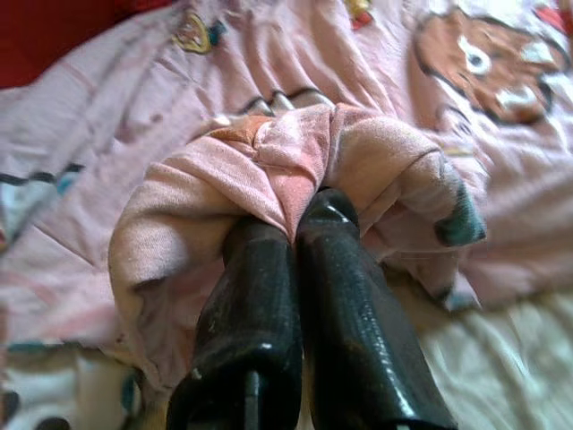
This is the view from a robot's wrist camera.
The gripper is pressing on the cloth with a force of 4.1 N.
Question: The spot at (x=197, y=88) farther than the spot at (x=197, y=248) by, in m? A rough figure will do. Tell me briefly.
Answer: 0.35 meters farther.

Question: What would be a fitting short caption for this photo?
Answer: Gripper pinching printed fabric

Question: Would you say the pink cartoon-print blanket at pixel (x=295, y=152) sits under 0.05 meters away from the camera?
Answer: No

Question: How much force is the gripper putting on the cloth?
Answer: The gripper is pressing on the cloth with 4.1 N of force.

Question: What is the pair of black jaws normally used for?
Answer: They are used to grasp and hold objects.

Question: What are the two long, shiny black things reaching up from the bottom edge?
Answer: Gripper fingers

